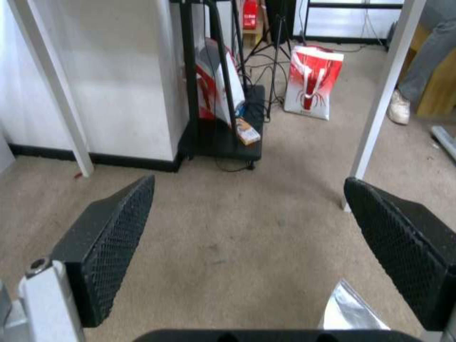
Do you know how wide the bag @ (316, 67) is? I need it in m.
I'd say 0.263 m.
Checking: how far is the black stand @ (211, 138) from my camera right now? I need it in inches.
47.4 in from the camera.
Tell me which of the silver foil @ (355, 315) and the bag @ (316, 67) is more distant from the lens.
The bag sits farther back.
